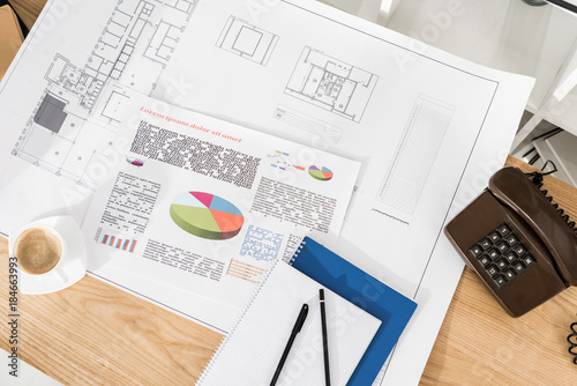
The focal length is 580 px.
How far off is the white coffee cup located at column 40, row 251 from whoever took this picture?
70.4 centimetres

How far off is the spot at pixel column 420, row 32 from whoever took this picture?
103.4 centimetres

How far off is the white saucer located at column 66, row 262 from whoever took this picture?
72.3 centimetres

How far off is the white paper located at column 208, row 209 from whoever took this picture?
73.8 centimetres

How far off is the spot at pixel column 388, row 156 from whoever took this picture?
75.2 centimetres

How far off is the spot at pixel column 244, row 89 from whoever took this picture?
76.9 centimetres

